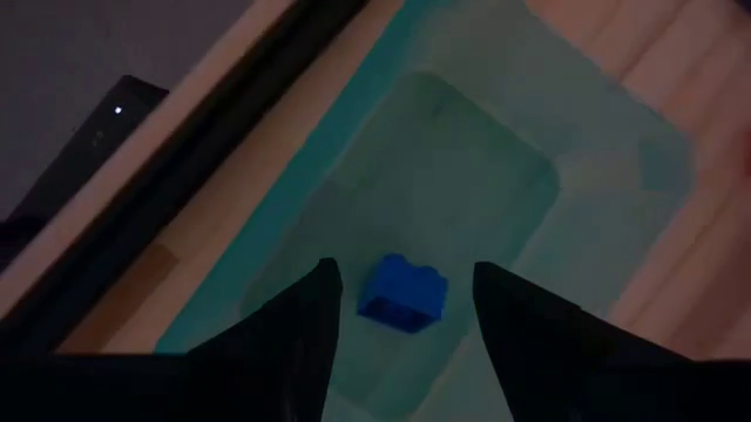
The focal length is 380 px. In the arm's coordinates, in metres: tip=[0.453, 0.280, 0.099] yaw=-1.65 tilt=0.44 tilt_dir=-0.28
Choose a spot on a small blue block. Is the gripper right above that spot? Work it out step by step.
Small blue block: pixel (403, 299)
Spot straight below the gripper: (391, 269)
Gap right in the picture ≈ 0.004 m
Gap up in the picture ≈ -0.012 m
Picture right, in the arm's axes = (cos(yaw), sin(yaw)) = (cos(-1.65), sin(-1.65)) = (-0.079, -0.997)
Picture up, in the arm's axes = (-sin(yaw), cos(yaw)) = (0.997, -0.079)
Move = gap right × picture right + gap up × picture up = 0.004 × (-0.079, -0.997) + (-0.012) × (0.997, -0.079) = (-0.012, -0.003) m
Target = tip + move = (0.453, 0.280) + (-0.012, -0.003) = (0.441, 0.277) m
Distance to move = √((-0.012)² + (-0.003)²) = 0.012 m
Lined up (within 0.02 m)? 0.012 < 0.02, so yes
